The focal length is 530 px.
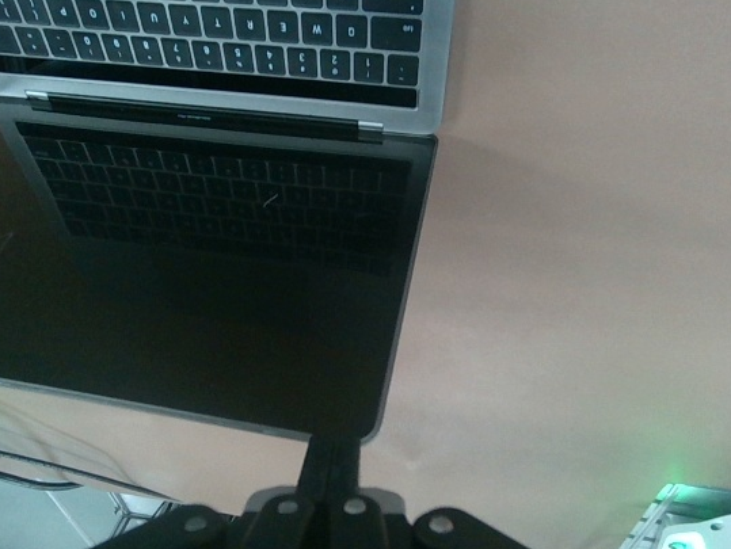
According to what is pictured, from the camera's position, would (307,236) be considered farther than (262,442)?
No

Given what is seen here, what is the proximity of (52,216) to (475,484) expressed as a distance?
0.469 meters

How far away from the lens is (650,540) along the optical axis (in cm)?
54.7

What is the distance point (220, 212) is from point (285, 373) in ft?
0.344

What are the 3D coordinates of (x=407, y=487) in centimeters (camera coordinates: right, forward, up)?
(4.6, 57.2, -23.4)

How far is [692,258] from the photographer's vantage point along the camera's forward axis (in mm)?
331

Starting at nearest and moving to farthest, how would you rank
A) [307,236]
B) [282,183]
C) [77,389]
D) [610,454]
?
1. [77,389]
2. [307,236]
3. [282,183]
4. [610,454]

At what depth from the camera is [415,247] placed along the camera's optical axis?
224mm

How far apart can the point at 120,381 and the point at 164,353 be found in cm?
1.6

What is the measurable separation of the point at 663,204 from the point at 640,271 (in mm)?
52

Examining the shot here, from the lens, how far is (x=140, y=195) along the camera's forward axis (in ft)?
0.834

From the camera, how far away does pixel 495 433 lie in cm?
48.3

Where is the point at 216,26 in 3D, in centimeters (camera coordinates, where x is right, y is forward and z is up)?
(-8.2, 28.9, 13.7)

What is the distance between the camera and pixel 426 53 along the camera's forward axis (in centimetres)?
27.6

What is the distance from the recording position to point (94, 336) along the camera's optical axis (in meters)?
0.183

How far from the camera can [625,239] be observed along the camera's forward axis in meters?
0.332

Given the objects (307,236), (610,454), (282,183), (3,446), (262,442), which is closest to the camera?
(307,236)

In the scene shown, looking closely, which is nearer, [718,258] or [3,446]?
[718,258]

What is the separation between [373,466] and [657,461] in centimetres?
27.4

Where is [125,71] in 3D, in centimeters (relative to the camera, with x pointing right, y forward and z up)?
(-14.4, 31.6, 12.3)

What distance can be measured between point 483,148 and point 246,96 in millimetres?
144

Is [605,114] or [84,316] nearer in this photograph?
[84,316]

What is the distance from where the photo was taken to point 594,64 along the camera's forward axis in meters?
0.271
